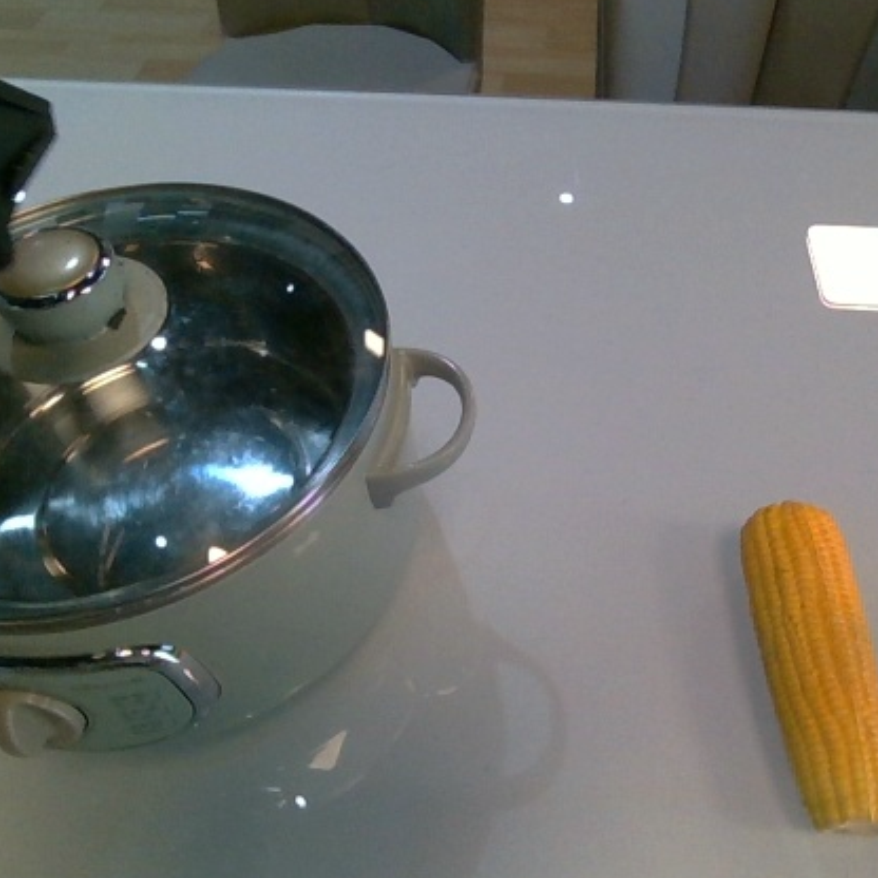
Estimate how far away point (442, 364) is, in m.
0.38
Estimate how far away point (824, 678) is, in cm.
36.9
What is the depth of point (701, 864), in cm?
36.9
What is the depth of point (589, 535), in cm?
47.1
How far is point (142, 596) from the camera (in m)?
0.28
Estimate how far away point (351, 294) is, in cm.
39.5
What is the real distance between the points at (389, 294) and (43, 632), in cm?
19.8
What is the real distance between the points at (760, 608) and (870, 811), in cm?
9.8
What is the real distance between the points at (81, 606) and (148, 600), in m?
0.02
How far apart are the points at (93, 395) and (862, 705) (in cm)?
40.7
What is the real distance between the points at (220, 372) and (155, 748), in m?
0.15
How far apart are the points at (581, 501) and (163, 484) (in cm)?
23.7
